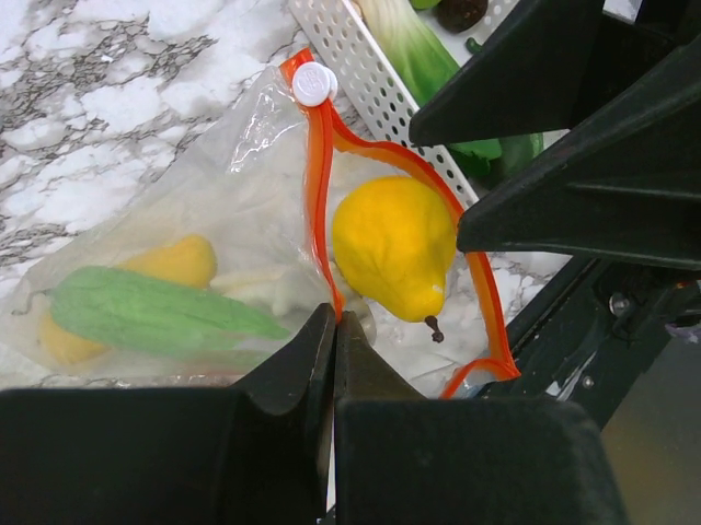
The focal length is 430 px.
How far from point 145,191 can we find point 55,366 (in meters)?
0.141

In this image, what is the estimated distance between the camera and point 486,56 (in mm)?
176

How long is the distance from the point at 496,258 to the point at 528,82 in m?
0.271

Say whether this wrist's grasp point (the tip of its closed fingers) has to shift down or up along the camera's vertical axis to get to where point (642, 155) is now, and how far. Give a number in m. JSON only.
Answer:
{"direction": "up", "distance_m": 0.050}

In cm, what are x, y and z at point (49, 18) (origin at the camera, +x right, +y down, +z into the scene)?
(-23.9, -19.7, 33.4)

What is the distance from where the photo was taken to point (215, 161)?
0.355m

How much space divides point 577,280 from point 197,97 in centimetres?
42.6

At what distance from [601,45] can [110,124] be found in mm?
336

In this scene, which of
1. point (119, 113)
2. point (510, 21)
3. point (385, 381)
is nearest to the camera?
point (385, 381)

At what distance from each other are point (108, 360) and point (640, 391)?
51.9cm

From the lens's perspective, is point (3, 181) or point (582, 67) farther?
point (3, 181)

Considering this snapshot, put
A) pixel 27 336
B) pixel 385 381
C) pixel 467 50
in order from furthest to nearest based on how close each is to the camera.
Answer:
pixel 467 50 → pixel 27 336 → pixel 385 381

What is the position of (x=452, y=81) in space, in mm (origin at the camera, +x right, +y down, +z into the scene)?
(43, -80, 183)

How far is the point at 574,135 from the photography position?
0.394 feet

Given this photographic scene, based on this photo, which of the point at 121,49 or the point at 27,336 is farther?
the point at 121,49

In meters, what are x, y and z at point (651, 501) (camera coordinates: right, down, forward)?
(0.313, 0.246, 0.446)

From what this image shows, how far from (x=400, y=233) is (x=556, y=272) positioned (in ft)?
1.054

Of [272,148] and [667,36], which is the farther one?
[272,148]

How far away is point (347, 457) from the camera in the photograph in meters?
0.030

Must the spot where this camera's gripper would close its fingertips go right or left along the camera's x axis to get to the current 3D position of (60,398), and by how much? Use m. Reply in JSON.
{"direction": "left", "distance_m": 0.016}

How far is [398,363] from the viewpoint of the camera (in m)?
0.381

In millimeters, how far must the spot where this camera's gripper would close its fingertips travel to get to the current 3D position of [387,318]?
238

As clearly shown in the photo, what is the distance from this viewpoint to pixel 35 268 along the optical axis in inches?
11.81

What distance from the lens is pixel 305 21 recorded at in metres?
0.376

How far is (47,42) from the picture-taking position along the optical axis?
331 millimetres

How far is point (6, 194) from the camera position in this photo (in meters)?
0.303

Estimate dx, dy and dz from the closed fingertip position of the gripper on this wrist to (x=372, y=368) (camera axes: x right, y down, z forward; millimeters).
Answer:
(10, 3, -58)
